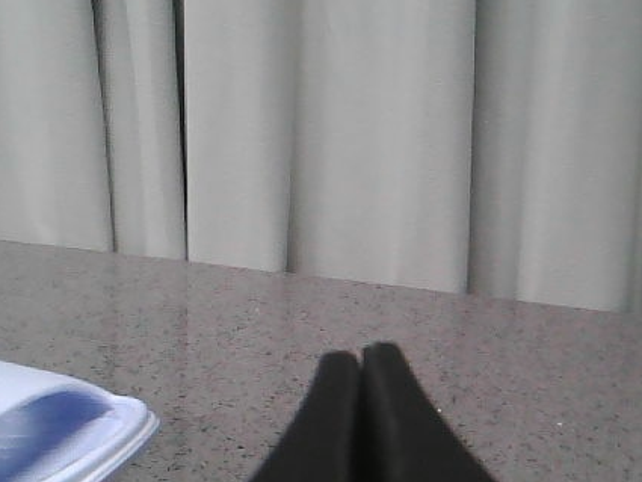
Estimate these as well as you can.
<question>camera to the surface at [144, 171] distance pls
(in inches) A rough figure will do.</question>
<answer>27</answer>
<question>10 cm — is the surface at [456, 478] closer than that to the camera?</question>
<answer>Yes</answer>
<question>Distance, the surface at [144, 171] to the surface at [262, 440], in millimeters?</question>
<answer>345</answer>
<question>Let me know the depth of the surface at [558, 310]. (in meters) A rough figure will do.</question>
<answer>0.63</answer>
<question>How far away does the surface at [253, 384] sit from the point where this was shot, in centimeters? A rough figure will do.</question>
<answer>49</answer>
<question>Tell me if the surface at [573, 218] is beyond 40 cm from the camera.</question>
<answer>Yes</answer>
